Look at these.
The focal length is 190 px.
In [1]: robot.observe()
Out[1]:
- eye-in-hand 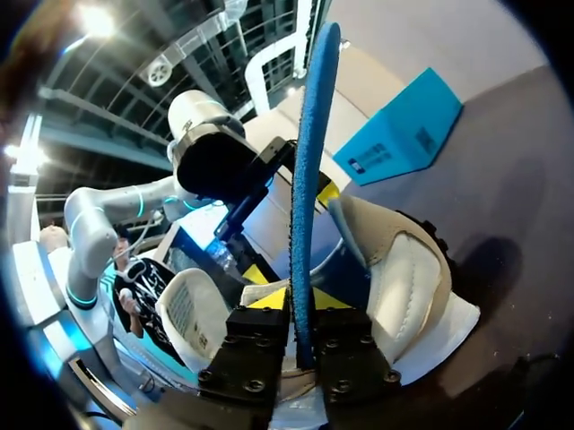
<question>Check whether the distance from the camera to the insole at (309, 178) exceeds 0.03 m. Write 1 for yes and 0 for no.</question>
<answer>1</answer>
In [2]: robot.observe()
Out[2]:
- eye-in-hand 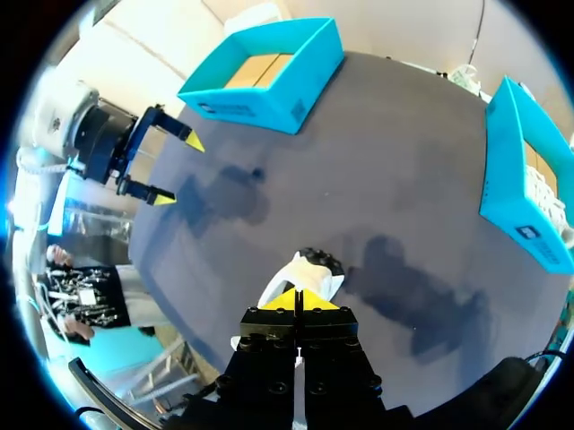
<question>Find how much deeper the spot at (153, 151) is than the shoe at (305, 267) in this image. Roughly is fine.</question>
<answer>1.1 m behind.</answer>
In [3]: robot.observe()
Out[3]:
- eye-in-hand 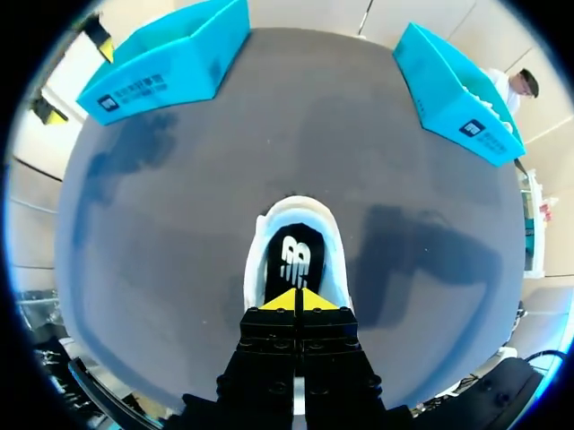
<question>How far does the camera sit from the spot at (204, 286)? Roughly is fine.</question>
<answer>Estimated at 0.2 m.</answer>
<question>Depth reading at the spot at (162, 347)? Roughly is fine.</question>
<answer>It's 0.2 m away.</answer>
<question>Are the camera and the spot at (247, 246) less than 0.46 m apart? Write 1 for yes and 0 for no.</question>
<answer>1</answer>
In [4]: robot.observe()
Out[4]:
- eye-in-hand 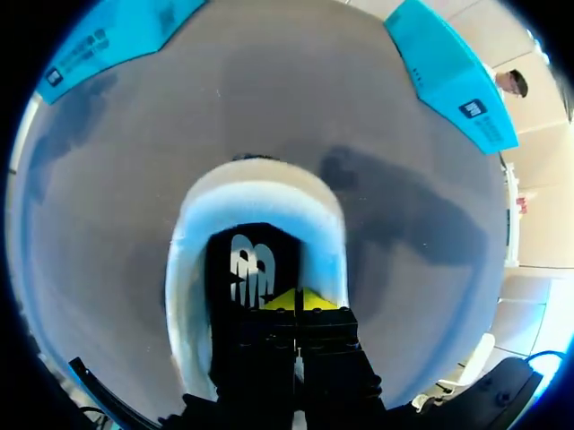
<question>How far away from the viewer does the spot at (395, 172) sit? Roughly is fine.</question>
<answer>0.2 m, roughly.</answer>
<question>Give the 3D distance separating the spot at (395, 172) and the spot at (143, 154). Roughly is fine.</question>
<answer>That's roughly 0.3 m.</answer>
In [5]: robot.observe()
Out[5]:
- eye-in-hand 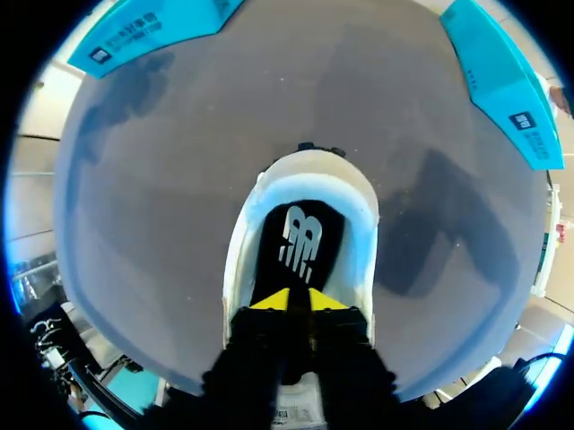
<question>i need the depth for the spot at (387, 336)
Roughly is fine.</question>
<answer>0.2 m.</answer>
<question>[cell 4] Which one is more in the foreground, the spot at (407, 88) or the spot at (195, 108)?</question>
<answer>The spot at (195, 108), I think.</answer>
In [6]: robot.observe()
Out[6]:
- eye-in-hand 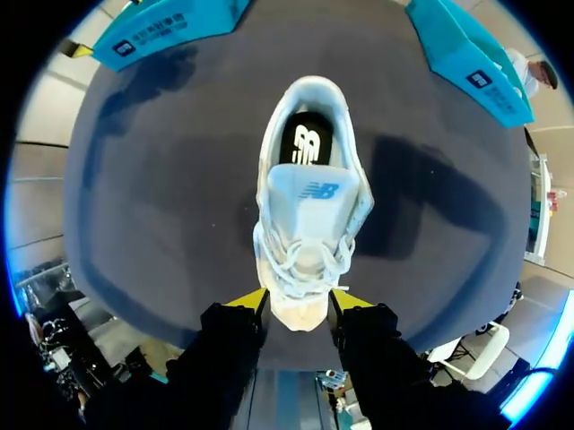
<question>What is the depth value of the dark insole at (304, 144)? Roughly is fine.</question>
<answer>Depth: 0.2 m.</answer>
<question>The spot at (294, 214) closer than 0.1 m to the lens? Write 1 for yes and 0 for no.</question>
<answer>0</answer>
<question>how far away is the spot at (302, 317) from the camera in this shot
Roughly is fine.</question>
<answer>About 0.2 m.</answer>
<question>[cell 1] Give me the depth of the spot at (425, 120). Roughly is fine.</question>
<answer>Somewhere near 0.3 m.</answer>
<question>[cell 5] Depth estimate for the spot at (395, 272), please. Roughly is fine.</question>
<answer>The spot at (395, 272) sits about 0.2 m away.</answer>
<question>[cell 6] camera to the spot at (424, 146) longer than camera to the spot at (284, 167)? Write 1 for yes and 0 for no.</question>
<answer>1</answer>
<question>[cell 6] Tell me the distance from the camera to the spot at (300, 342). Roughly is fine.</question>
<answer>The depth is 0.3 m.</answer>
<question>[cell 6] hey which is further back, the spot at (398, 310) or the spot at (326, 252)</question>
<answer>Looks like the spot at (398, 310).</answer>
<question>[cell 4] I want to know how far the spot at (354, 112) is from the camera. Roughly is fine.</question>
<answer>Its depth is about 0.2 m.</answer>
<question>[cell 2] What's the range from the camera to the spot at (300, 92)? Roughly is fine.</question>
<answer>That's 0.3 m.</answer>
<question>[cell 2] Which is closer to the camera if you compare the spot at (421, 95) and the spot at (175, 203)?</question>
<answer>Looks like the spot at (421, 95).</answer>
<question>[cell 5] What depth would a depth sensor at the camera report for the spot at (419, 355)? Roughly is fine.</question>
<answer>Roughly 0.2 m.</answer>
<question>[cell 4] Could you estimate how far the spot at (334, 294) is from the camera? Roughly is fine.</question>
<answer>Depth: 0.1 m.</answer>
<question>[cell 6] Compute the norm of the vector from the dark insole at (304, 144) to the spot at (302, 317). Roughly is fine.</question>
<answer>That's roughly 0.2 m.</answer>
